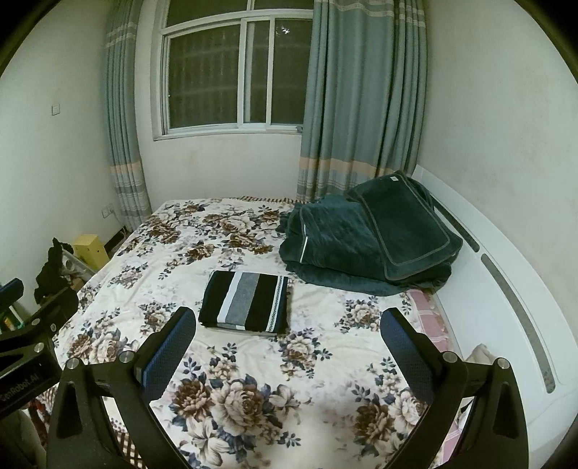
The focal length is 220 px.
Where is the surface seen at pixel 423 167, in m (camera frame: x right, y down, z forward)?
(0.961, -0.544, 1.320)

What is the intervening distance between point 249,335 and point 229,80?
5.964 feet

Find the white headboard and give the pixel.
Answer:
(506, 274)

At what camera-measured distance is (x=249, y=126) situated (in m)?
1.554

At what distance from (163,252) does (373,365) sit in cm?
113.2

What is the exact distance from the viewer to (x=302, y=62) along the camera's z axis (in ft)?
4.169

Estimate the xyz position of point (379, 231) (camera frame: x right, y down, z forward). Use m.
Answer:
(0.411, -0.053, 0.963)

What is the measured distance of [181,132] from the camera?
1568 mm

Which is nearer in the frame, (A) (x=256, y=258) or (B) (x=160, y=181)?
(A) (x=256, y=258)

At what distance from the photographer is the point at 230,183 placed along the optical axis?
1735 millimetres

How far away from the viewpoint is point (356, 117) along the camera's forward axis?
4.358 feet

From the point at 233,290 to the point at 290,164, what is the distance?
117.1 cm

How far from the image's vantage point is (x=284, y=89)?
4.627ft

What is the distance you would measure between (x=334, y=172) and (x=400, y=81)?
897 millimetres

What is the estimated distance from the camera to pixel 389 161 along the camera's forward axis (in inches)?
58.37

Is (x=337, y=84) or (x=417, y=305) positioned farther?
(x=337, y=84)

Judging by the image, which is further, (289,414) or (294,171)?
(294,171)

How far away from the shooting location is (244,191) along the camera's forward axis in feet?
5.800
